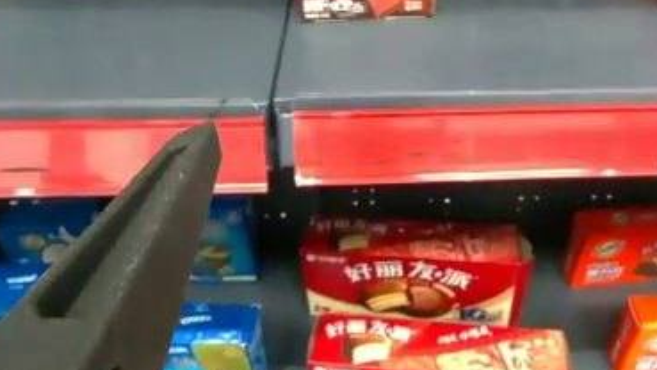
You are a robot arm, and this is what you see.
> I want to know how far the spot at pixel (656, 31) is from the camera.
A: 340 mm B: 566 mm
A
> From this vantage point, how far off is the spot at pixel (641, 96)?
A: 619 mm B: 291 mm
B
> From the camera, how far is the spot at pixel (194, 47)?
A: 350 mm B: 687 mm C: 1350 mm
A
